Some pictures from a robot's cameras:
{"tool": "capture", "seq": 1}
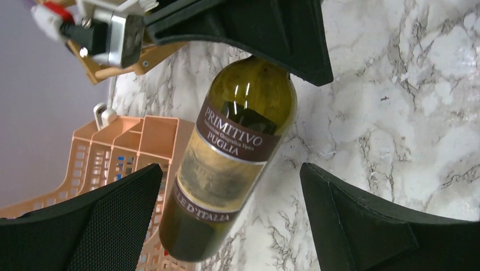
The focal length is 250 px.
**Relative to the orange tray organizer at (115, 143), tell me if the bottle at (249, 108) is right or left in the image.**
right

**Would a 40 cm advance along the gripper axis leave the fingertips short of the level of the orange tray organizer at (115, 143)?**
nope

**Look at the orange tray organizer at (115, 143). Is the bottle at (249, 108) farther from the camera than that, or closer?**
closer

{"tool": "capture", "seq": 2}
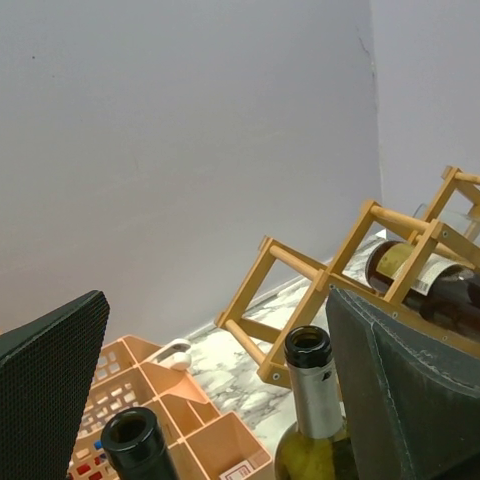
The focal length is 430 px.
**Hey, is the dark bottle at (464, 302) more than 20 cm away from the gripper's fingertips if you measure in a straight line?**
yep

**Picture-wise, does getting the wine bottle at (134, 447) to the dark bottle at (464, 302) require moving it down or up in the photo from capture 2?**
up

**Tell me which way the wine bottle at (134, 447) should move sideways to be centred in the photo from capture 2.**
right

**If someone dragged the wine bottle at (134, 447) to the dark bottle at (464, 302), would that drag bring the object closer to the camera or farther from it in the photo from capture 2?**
farther

